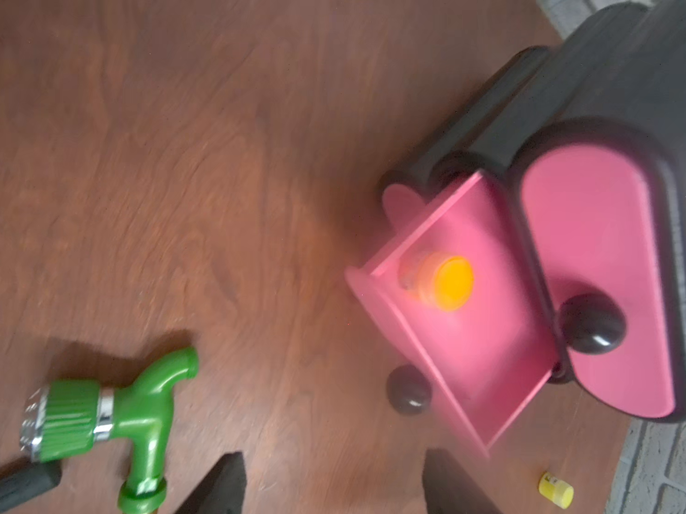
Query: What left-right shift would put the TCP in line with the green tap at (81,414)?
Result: left by 0.138 metres
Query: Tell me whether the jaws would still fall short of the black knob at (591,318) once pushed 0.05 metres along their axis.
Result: yes
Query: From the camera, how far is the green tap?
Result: around 0.166 metres
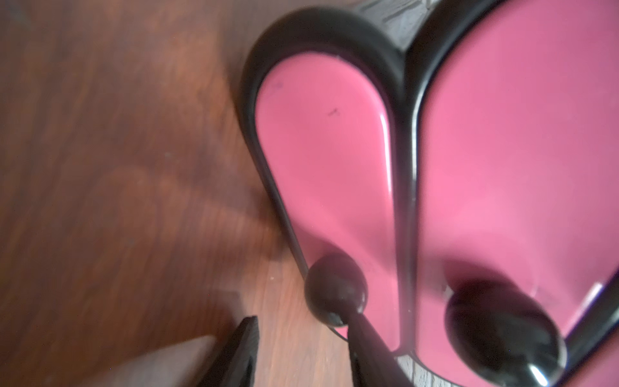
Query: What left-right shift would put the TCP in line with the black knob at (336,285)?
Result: right by 0.012 metres
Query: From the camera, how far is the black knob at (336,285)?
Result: around 0.086 metres
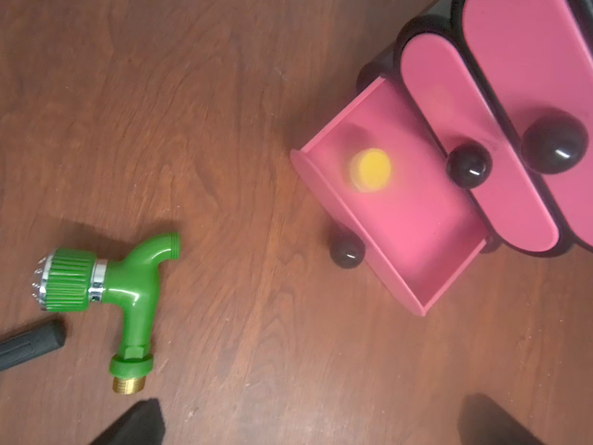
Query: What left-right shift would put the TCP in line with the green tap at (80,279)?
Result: left by 0.147 metres
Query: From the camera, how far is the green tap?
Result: around 0.201 metres
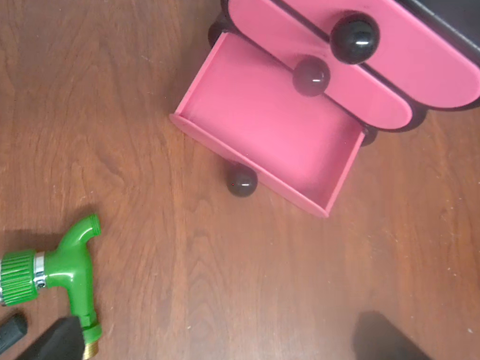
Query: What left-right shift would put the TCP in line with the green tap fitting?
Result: left by 0.151 metres
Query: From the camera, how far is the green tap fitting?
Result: around 0.247 metres
